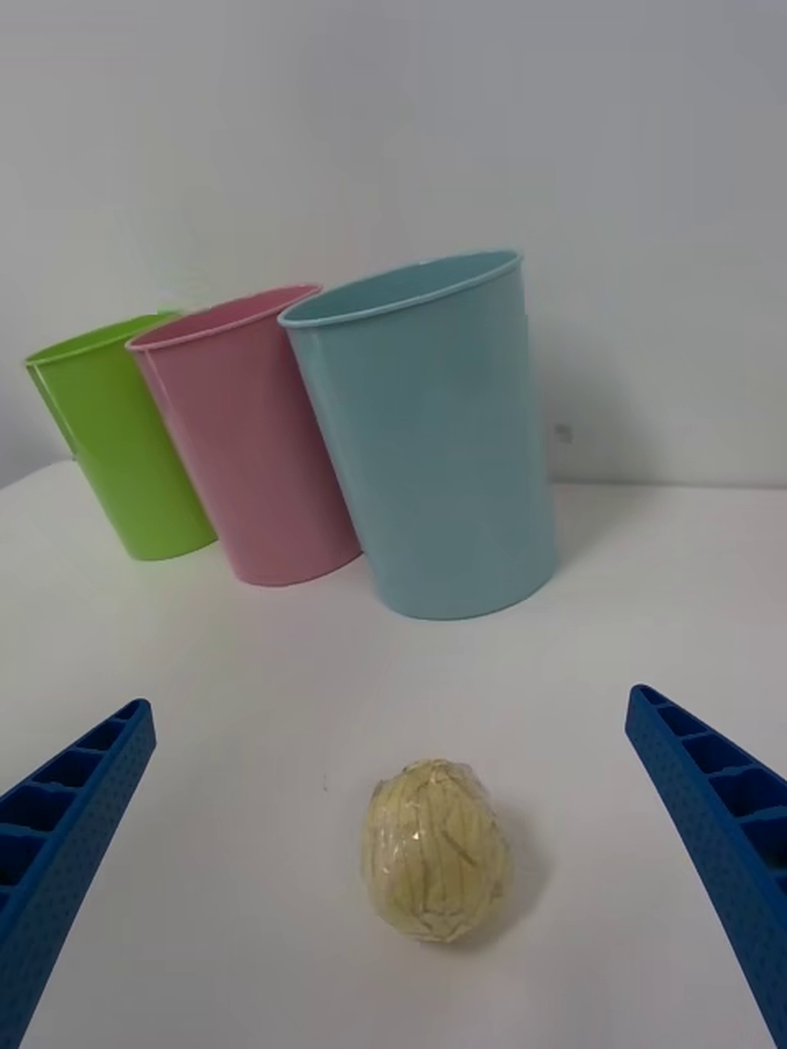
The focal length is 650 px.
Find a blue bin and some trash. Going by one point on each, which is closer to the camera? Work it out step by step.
Blue bin: pixel (435, 435), depth ≈ 38.9 cm
Trash: pixel (435, 849), depth ≈ 25.0 cm
Compare the depths: 25.0 < 38.9
Closer to the camera: trash
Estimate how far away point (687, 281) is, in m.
0.452
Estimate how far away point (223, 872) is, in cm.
32.6
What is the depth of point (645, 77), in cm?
40.5
